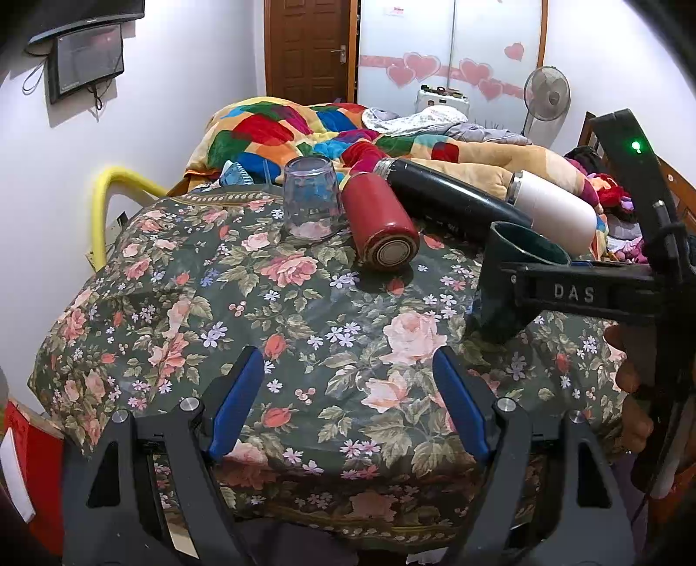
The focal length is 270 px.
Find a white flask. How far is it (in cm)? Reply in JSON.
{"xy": [553, 211], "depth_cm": 25.9}
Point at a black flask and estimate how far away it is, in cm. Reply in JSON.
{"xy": [453, 203], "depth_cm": 27.7}
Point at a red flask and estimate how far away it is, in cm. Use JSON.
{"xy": [383, 227], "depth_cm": 22.9}
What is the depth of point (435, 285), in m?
0.257
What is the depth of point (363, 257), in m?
0.244
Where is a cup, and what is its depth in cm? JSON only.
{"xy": [511, 283], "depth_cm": 15.4}
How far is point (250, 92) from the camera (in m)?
2.019
